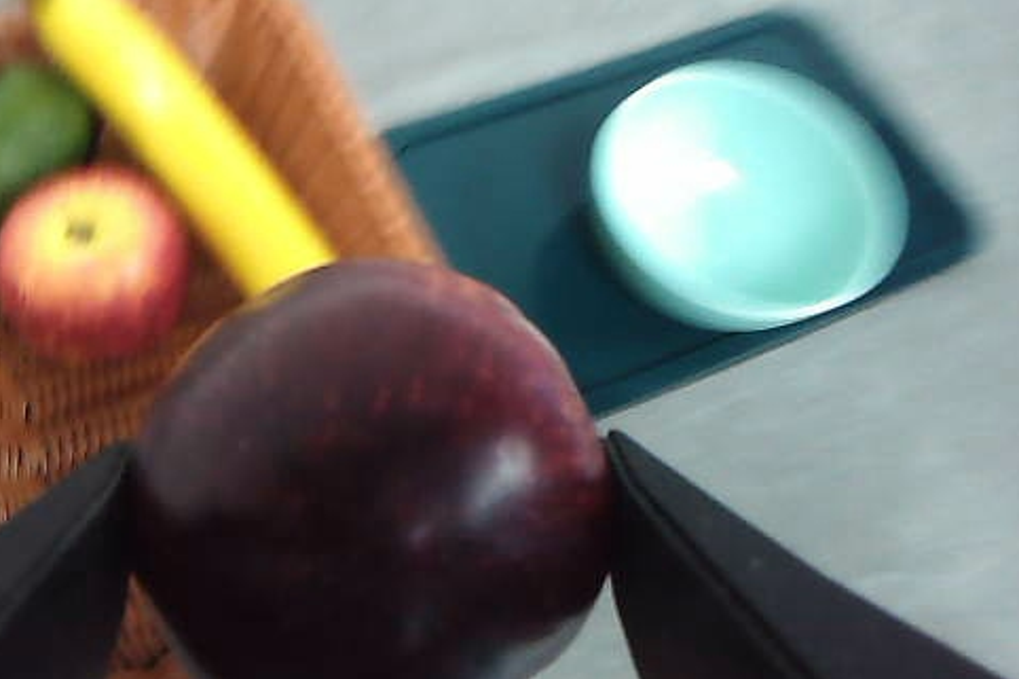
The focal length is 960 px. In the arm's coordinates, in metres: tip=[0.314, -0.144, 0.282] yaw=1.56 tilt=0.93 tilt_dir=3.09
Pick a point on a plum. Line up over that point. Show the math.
Plum: at (377, 498)
Where the gripper would land: (380, 465)
Offset right in the picture ≈ -0.002 m
Offset up in the picture ≈ -0.012 m
Picture right, in the arm's axes = (cos(yaw), sin(yaw)) = (cos(1.56), sin(1.56)) = (0.011, 1.000)
Picture up, in the arm's axes = (-sin(yaw), cos(yaw)) = (-1.000, 0.011)
Move = offset right × picture right + offset up × picture up = -0.002 × (0.011, 1.000) + (-0.012) × (-1.000, 0.011) = (0.012, -0.002) m
New position = tip + move = (0.314, -0.144) + (0.012, -0.002) = (0.326, -0.146) m
Distance to move = √(0.012² + (-0.002)²) = 0.012 m
Lined up before moving (within 0.02 m)? 0.012 < 0.02, so yes
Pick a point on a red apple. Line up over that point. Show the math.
Red apple: at (87, 261)
Where the gripper would land: (380, 465)
Offset right in the picture ≈ -0.090 m
Offset up in the picture ≈ 0.131 m
Picture right, in the arm's axes = (cos(yaw), sin(yaw)) = (cos(1.56), sin(1.56)) = (0.011, 1.000)
Picture up, in the arm's axes = (-sin(yaw), cos(yaw)) = (-1.000, 0.011)
Move = offset right × picture right + offset up × picture up = -0.090 × (0.011, 1.000) + 0.131 × (-1.000, 0.011) = (-0.132, -0.089) m
New position = tip + move = (0.314, -0.144) + (-0.132, -0.089) = (0.182, -0.233) m
Distance to move = √((-0.132)² + (-0.089)²) = 0.159 m
Lined up before moving (within 0.02 m)? 0.159 ≥ 0.02, so no
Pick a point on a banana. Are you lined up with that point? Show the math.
Banana: at (178, 130)
Where the gripper would land: (380, 465)
Offset right in the picture ≈ -0.068 m
Offset up in the picture ≈ 0.200 m
Picture right, in the arm's axes = (cos(yaw), sin(yaw)) = (cos(1.56), sin(1.56)) = (0.011, 1.000)
Picture up, in the arm's axes = (-sin(yaw), cos(yaw)) = (-1.000, 0.011)
Move = offset right × picture right + offset up × picture up = -0.068 × (0.011, 1.000) + 0.200 × (-1.000, 0.011) = (-0.201, -0.066) m
New position = tip + move = (0.314, -0.144) + (-0.201, -0.066) = (0.113, -0.210) m
Distance to move = √((-0.201)² + (-0.066)²) = 0.212 m
Lined up (within 0.02 m)? 0.212 ≥ 0.02, so no
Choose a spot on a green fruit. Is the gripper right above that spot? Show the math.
Green fruit: at (5, 140)
Where the gripper would land: (380, 465)
Offset right in the picture ≈ -0.132 m
Offset up in the picture ≈ 0.189 m
Picture right, in the arm's axes = (cos(yaw), sin(yaw)) = (cos(1.56), sin(1.56)) = (0.011, 1.000)
Picture up, in the arm's axes = (-sin(yaw), cos(yaw)) = (-1.000, 0.011)
Move = offset right × picture right + offset up × picture up = -0.132 × (0.011, 1.000) + 0.189 × (-1.000, 0.011) = (-0.190, -0.130) m
New position = tip + move = (0.314, -0.144) + (-0.190, -0.130) = (0.124, -0.274) m
Distance to move = √((-0.190)² + (-0.130)²) = 0.230 m
Lined up (within 0.02 m)? 0.230 ≥ 0.02, so no
